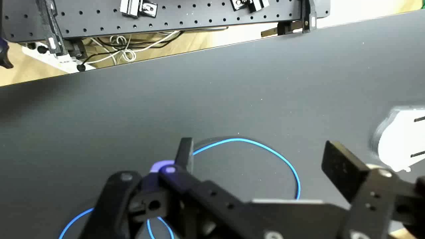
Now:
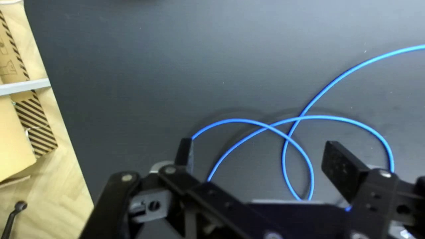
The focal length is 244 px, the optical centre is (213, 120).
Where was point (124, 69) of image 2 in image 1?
out of view
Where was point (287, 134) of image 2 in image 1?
hidden
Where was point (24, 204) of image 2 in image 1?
out of view
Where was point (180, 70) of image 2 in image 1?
[47, 175]
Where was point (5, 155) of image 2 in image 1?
out of view
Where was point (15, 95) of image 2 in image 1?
out of view
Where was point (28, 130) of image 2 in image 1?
out of view
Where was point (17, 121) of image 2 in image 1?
out of view
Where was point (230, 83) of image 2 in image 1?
[94, 179]
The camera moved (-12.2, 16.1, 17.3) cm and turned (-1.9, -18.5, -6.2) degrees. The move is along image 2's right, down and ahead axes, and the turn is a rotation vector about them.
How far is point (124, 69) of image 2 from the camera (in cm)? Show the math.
Same point in image 1: out of view, so can't triangulate
Estimated depth ≈ 45.8 cm
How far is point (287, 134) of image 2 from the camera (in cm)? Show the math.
Same point in image 1: hidden, so can't triangulate
Estimated depth ≈ 45.4 cm
